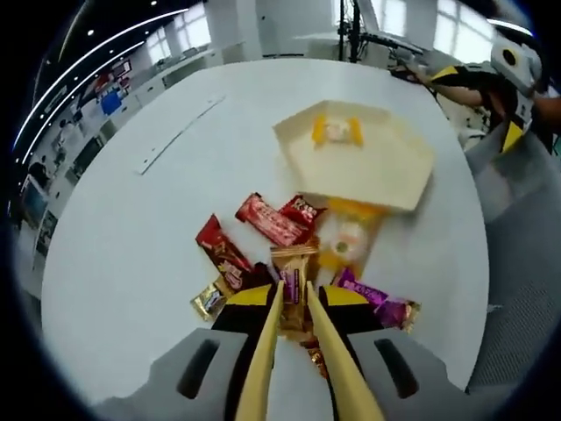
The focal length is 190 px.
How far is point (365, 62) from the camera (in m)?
1.55
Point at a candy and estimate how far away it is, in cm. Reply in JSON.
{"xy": [283, 231], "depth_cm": 16.8}
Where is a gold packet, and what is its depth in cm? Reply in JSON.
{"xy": [209, 302], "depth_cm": 13.9}
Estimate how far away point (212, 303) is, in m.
0.14
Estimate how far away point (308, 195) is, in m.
0.17
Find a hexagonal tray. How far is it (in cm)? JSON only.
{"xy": [384, 171], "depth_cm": 21.3}
